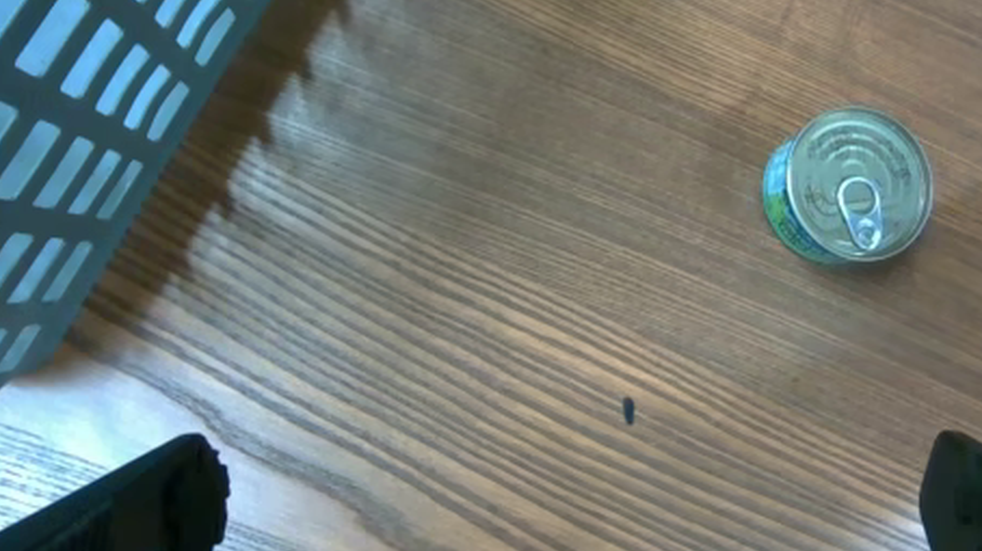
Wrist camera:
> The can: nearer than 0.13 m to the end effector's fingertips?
No
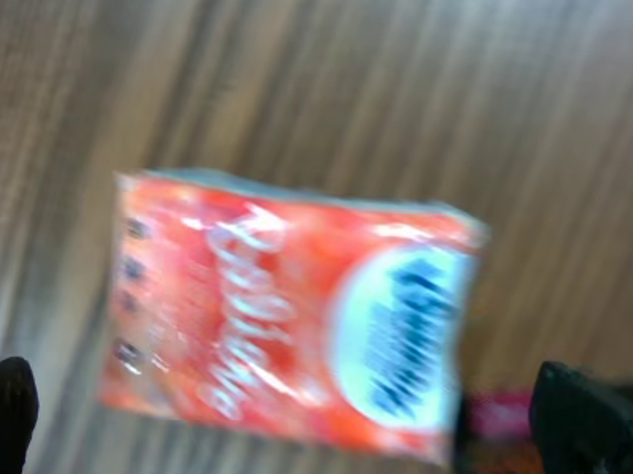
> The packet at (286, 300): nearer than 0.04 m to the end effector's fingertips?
Yes
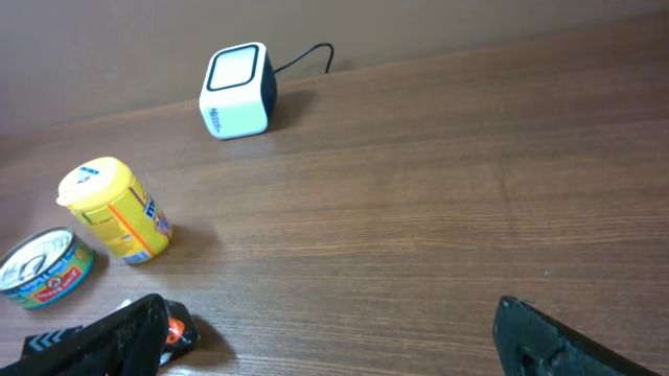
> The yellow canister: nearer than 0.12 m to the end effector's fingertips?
No
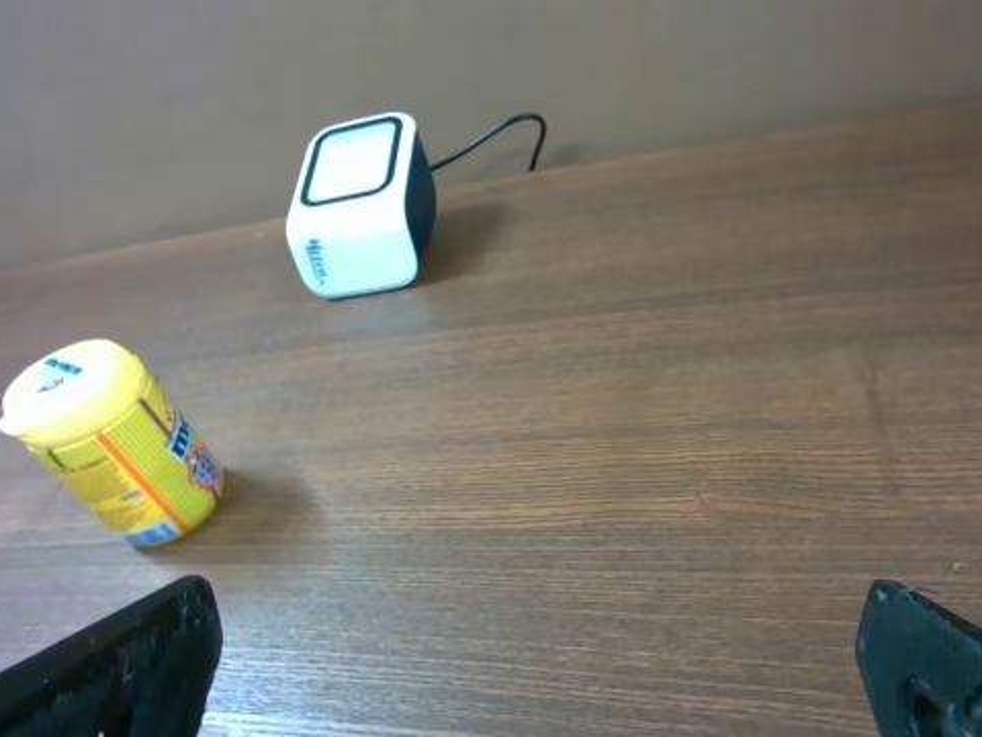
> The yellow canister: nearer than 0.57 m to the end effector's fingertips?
Yes
